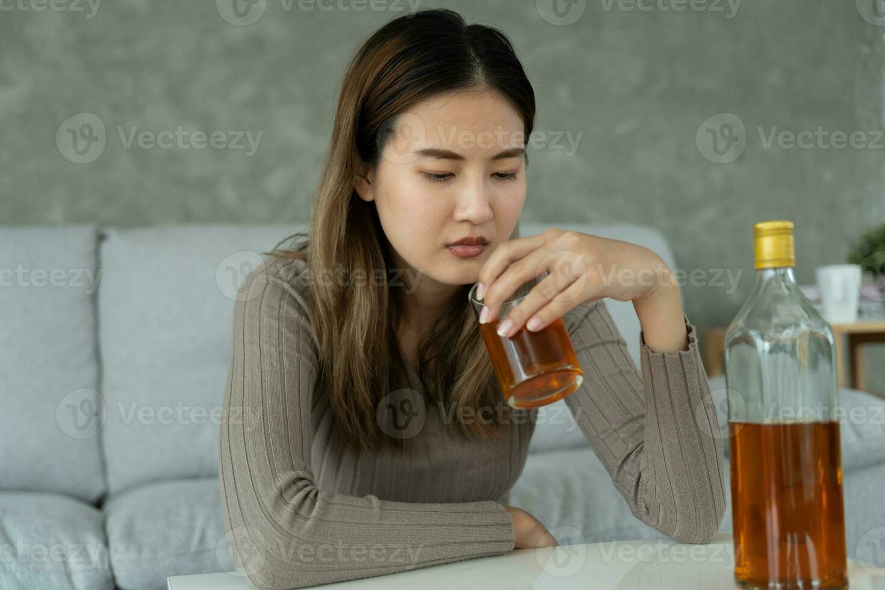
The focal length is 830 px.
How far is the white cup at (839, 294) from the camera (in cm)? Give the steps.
Edges: (839, 264), (839, 324)
Physical size ≈ 18.8 cm
Size in the image = 324 - 264 = 60 px
Depth = focal length · physical size / size in the image = 830 · 18.8 / 60 = 260.1 cm
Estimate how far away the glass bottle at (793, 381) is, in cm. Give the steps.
Edges: (774, 219), (795, 589)
Physical size ≈ 28.1 cm
Size in the image = √((795 - 774)² + (589 - 219)²) = 371 px
Depth = focal length · physical size / size in the image = 830 · 28.1 / 371 = 62.9 cm
